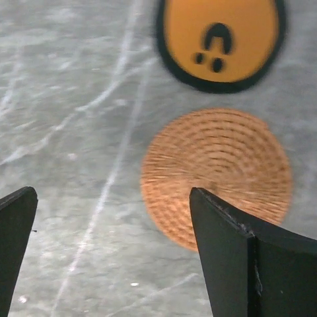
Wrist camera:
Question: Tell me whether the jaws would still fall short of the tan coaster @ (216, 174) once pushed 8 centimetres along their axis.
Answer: no

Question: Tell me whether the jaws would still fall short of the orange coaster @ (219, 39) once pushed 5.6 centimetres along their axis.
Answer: yes

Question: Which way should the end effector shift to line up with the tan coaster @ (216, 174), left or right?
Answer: right

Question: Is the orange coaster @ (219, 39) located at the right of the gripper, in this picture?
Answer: yes

